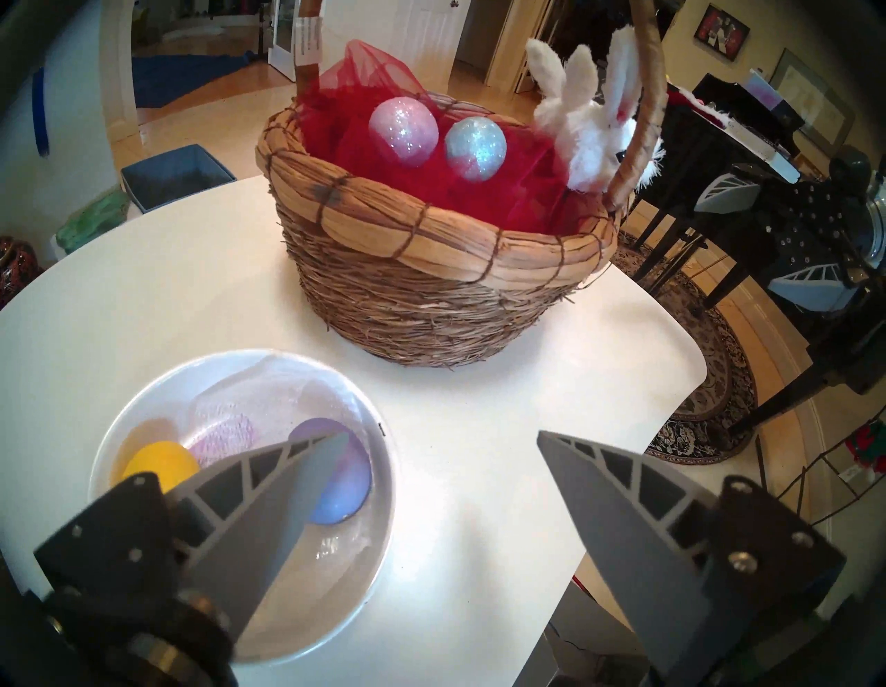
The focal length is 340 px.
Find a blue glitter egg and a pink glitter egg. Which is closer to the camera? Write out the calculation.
Blue glitter egg: at (475, 148), depth: about 19.6 cm
Pink glitter egg: at (404, 131), depth: about 17.5 cm
Comparison: 17.5 < 19.6
Closer to the camera: pink glitter egg
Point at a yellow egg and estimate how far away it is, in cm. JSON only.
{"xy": [162, 465], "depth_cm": 12.5}
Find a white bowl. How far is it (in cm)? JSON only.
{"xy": [331, 600], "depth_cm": 13.5}
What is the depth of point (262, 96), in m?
2.33
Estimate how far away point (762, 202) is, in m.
0.23
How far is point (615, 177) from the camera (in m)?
0.20
